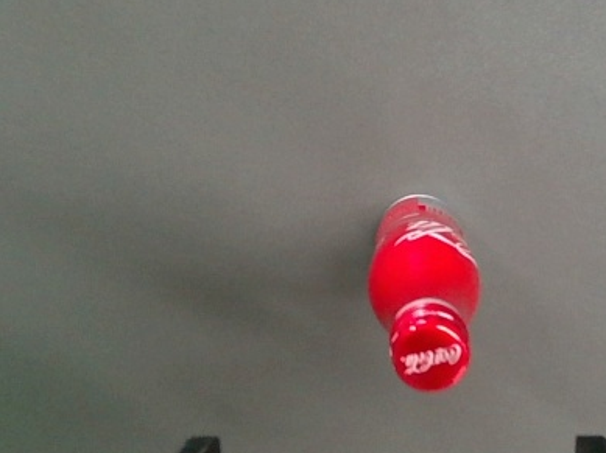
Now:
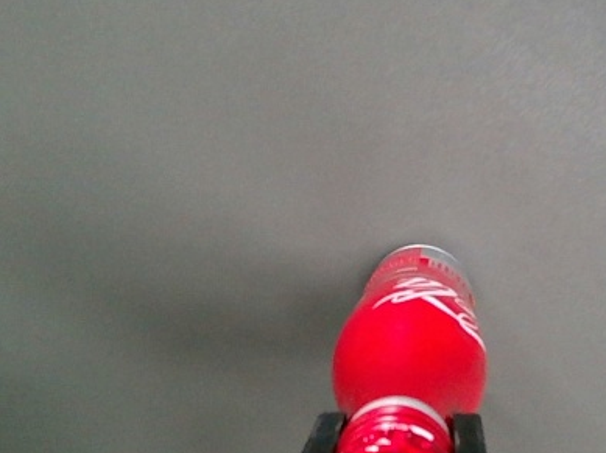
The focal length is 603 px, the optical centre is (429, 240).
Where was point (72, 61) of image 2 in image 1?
[124, 59]
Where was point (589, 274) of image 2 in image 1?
[572, 192]
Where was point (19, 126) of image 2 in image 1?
[89, 119]
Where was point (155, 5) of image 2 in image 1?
[185, 3]
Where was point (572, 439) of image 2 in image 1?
[570, 329]
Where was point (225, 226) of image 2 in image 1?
[266, 183]
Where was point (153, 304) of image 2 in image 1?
[216, 253]
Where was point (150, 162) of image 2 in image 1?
[199, 137]
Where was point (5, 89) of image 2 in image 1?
[73, 89]
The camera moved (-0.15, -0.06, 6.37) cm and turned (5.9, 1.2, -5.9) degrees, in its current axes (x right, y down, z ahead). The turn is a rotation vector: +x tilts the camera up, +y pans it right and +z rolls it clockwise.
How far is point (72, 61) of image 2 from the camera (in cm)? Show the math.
Same point in image 1: (124, 59)
Lens distortion: small
With the camera's turn undone = (124, 59) rotated by (-5.9, -1.2, 5.9) degrees = (134, 93)
Disparity in x = 134 - 72 = 62 px
Pixels from centre = 134 - 429 = -295 px
Depth = (focal length × move right - pixels from centre × move ahead) / disparity = (603 × (-0.15) - (-295) × 6.37) / 62 = (-90.45 - (-1879.15)) / 62 = 1788.7 / 62 = 28.9 cm
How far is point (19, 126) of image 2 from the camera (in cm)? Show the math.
Same point in image 1: (89, 119)
Lens distortion: small
With the camera's turn undone = (89, 119) rotated by (-5.9, -1.2, 5.9) degrees = (90, 147)
Disparity in x = 90 - 19 = 71 px
Pixels from centre = 90 - 429 = -339 px
Depth = (focal length × move right - pixels from centre × move ahead) / disparity = (603 × (-0.15) - (-339) × 6.37) / 71 = (-90.45 - (-2159.43)) / 71 = 2068.98 / 71 = 29.1 cm
